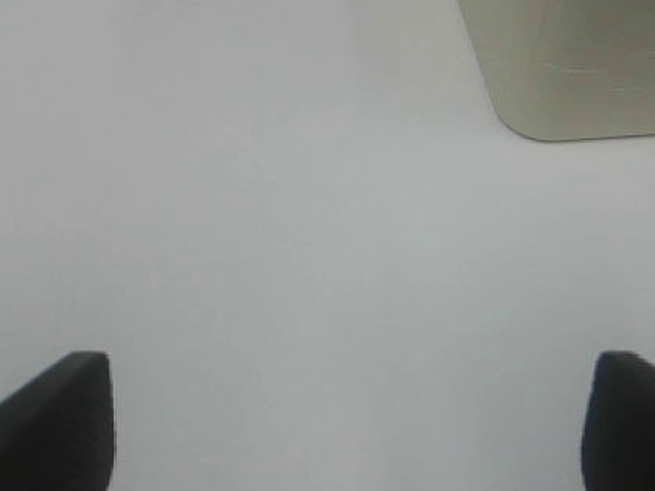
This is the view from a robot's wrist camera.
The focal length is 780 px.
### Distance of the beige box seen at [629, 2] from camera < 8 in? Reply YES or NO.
NO

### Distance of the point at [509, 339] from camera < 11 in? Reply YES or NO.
NO

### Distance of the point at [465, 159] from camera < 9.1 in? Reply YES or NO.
NO

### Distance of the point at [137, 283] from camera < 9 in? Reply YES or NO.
NO

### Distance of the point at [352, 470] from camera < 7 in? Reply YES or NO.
NO

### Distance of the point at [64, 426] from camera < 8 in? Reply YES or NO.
YES

